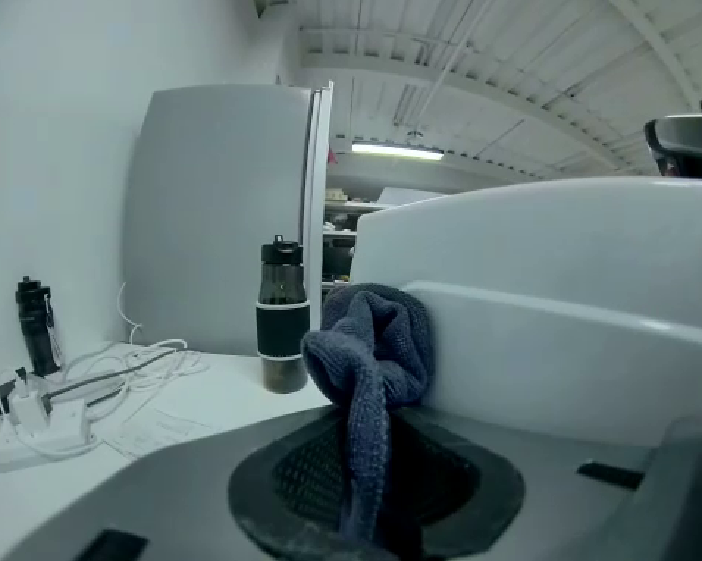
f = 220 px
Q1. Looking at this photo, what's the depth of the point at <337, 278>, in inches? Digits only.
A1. 113.9

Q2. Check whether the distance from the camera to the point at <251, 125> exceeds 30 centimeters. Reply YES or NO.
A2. YES.

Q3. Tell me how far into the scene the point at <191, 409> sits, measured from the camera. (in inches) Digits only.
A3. 11.0

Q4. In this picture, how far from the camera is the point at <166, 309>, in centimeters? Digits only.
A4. 50.1

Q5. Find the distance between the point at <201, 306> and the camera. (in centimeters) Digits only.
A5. 52.4

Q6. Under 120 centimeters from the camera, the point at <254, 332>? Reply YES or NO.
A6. YES.

